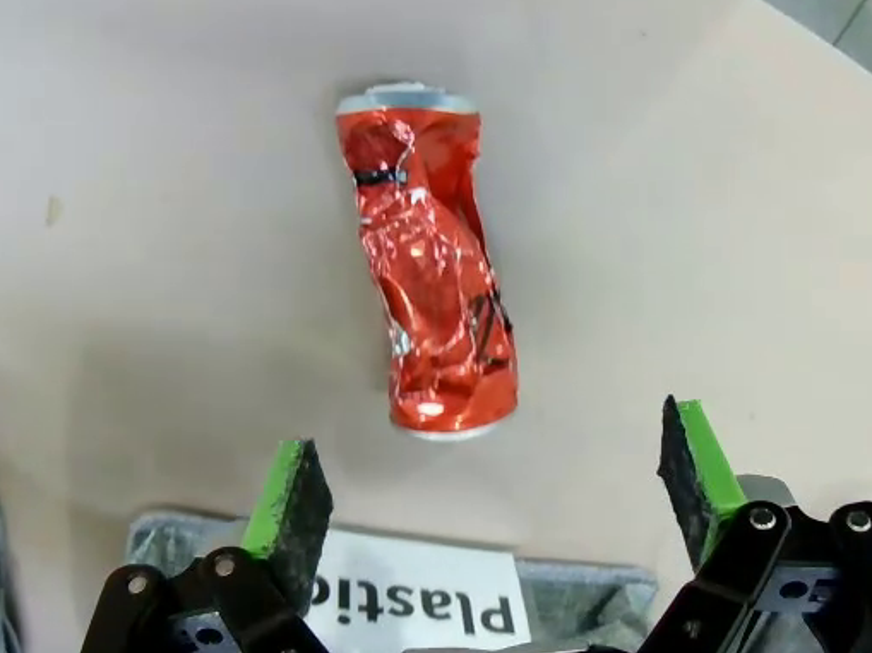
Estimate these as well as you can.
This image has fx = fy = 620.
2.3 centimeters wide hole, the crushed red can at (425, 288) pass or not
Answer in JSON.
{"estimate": false}
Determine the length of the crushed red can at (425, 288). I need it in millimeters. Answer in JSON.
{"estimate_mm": 124}
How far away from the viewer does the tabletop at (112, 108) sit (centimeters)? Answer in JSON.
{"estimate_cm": 21.5}
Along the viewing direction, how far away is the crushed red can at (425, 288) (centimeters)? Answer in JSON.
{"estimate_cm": 21.9}
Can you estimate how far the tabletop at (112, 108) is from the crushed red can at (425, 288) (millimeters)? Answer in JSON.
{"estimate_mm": 144}
